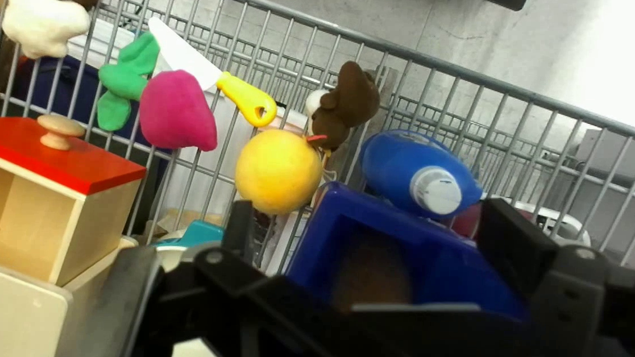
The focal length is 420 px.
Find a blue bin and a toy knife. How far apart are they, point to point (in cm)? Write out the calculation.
Blue bin: at (365, 202), depth ~ 21.9 cm
Toy knife: at (245, 100), depth ~ 33.5 cm
Gap across the image ~ 10.6 cm
Depth gap = 33.5 - 21.9 = 11.6 cm
Total distance = sqrt(gap across the image**2 + depth gap**2) = sqrt(10.6**2 + 11.6**2) = 15.7 cm
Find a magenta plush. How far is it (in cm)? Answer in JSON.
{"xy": [176, 108], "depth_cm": 31.4}
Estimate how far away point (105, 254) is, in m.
0.349
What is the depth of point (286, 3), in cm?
103.9
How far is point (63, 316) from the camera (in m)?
0.277
